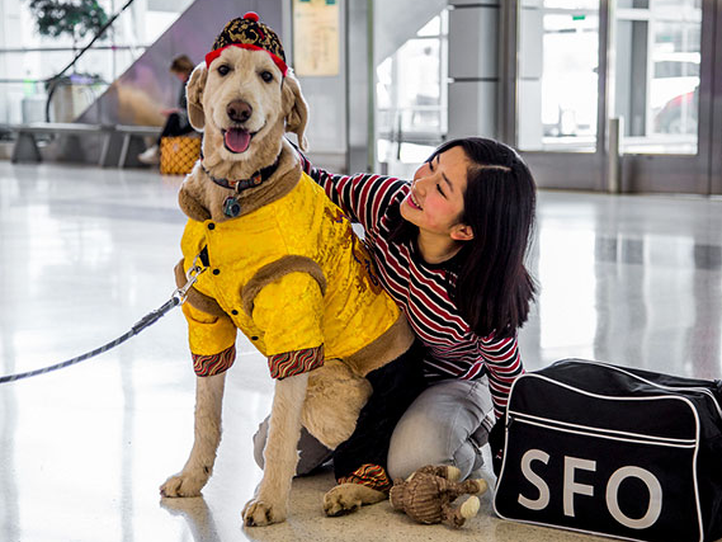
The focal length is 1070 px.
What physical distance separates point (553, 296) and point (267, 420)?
2.90m

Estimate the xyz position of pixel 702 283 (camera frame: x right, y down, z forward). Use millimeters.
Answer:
(1828, 68, 5670)

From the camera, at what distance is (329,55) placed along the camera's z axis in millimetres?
12007

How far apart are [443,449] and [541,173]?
9.62 m

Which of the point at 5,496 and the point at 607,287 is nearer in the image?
the point at 5,496

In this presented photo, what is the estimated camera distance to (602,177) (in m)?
11.5

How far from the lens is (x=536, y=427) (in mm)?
2413

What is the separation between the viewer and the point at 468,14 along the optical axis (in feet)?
39.5

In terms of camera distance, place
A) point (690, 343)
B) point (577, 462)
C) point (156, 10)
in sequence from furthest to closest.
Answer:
1. point (156, 10)
2. point (690, 343)
3. point (577, 462)

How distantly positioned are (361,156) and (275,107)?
30.9ft

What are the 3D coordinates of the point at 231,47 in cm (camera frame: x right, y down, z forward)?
(-28, -48, 232)

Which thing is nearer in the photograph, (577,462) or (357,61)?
(577,462)

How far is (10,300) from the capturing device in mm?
5383

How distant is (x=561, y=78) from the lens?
11.7 m

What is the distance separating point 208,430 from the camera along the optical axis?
2.62 m

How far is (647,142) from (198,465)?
365 inches

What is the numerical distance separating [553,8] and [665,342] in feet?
26.4

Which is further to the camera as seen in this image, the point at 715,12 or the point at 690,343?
the point at 715,12

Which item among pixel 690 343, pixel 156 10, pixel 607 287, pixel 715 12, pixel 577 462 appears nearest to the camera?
pixel 577 462

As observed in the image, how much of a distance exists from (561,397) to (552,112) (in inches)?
387

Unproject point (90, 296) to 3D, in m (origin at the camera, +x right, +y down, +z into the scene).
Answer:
(-1.37, 0.13, 5.48)

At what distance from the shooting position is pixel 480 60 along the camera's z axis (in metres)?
12.0

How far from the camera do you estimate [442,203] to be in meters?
2.49
